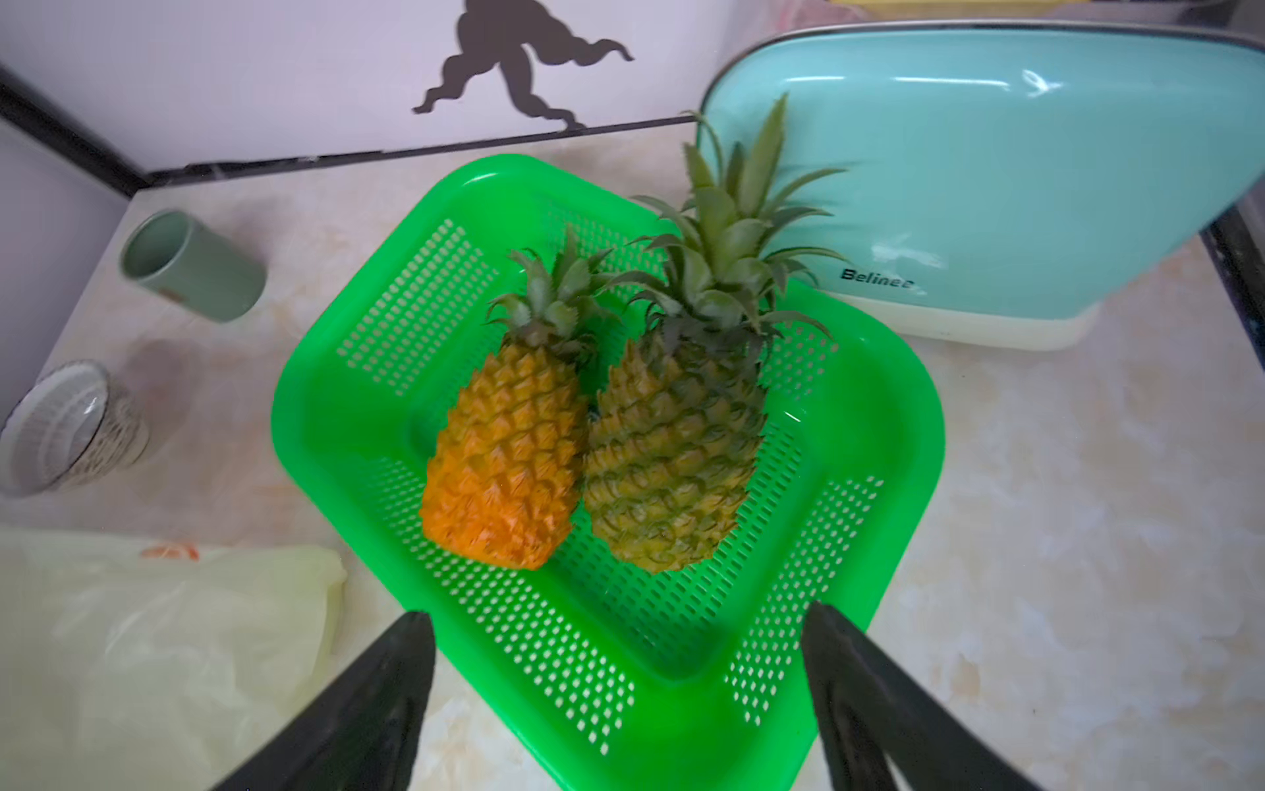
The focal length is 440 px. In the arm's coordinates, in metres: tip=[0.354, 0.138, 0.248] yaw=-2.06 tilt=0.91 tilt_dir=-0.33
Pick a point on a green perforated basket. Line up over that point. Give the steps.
Green perforated basket: at (639, 673)
Where the gripper would land: (686, 609)
Gap right in the image ≈ -0.032 m
Gap up in the image ≈ -0.035 m
Image right, in the arm's axes = (cos(yaw), sin(yaw)) = (cos(-2.06), sin(-2.06)) = (-0.470, -0.883)
Image up, in the arm's axes = (-sin(yaw), cos(yaw)) = (0.883, -0.470)
Move = gap right × image right + gap up × image up = -0.032 × (-0.470, -0.883) + (-0.035) × (0.883, -0.470) = (-0.016, 0.045) m
Goal = tip + move = (0.354, 0.138) + (-0.016, 0.045) = (0.338, 0.183) m
Length of the move = √((-0.016)² + 0.045²) = 0.048 m
Lined up before the move (within 0.02 m)? 0.048 ≥ 0.02, so no
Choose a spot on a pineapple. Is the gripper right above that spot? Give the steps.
Pineapple: at (674, 435)
Where the gripper would land: (686, 609)
Gap right in the image ≈ 0.005 m (as if seen from straight overhead; perspective puts the point's pixel left of the landing spot)
Gap up in the image ≈ 0.075 m
Image right, in the arm's axes = (cos(yaw), sin(yaw)) = (cos(-2.06), sin(-2.06)) = (-0.470, -0.883)
Image up, in the arm's axes = (-sin(yaw), cos(yaw)) = (0.883, -0.470)
Move = gap right × image right + gap up × image up = 0.005 × (-0.470, -0.883) + 0.075 × (0.883, -0.470) = (0.064, -0.040) m
Goal = tip + move = (0.354, 0.138) + (0.064, -0.040) = (0.418, 0.098) m
Length of the move = √(0.064² + (-0.040)²) = 0.075 m
Lined up (within 0.02 m)? 0.075 ≥ 0.02, so no
